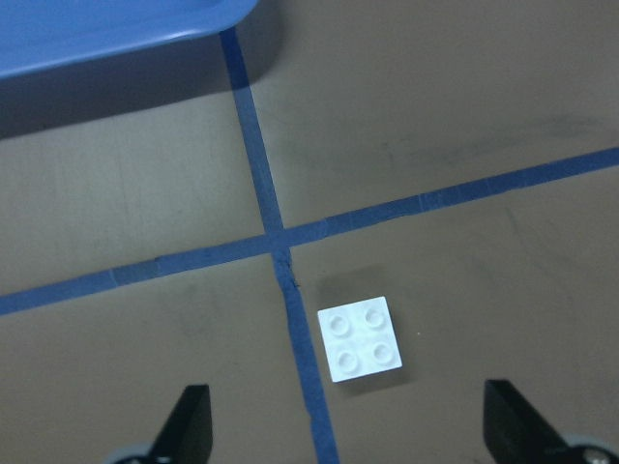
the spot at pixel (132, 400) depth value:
21.5 centimetres.
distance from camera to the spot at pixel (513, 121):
24.3 centimetres.
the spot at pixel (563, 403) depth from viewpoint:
21.2 centimetres.
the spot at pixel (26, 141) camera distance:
24.4 centimetres.
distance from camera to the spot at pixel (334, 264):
22.8 centimetres.
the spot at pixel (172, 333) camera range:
22.2 centimetres.
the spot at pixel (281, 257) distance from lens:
23.0 centimetres.
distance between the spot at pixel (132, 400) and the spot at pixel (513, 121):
24.2 centimetres.
